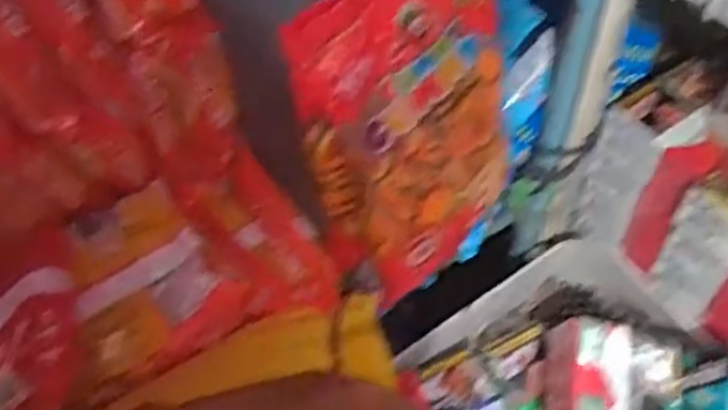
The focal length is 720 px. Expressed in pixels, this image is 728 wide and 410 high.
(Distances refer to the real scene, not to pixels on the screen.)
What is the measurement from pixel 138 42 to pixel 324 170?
131mm

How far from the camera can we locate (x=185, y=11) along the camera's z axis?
42.2cm

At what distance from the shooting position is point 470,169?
439 millimetres

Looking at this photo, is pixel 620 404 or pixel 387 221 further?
pixel 620 404

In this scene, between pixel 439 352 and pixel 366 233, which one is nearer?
pixel 366 233

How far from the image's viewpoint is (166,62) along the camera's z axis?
0.434 metres

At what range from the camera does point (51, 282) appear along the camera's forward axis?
1.274ft

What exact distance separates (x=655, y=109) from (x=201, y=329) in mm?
383

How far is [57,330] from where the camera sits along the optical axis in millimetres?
384

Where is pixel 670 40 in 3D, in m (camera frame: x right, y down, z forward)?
(0.266, -0.143, 0.599)

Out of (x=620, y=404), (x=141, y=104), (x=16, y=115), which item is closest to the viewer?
(x=16, y=115)

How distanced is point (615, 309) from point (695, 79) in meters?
0.230

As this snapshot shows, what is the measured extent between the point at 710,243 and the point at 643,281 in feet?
0.367

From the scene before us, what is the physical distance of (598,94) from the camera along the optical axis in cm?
52.9

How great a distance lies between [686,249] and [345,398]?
36.2 cm

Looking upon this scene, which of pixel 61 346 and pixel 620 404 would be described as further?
pixel 620 404

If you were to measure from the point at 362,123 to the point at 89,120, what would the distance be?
6.42 inches

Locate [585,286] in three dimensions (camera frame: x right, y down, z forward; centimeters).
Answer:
(21.5, 7.9, 68.8)

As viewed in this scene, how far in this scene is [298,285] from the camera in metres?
0.481

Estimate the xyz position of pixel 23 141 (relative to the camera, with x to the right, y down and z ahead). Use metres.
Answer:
(-0.182, -0.035, 0.403)

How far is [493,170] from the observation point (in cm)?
46.1

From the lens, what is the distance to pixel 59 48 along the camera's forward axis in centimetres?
37.9

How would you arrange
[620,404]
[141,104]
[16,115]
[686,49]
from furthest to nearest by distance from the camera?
[686,49] → [620,404] → [141,104] → [16,115]
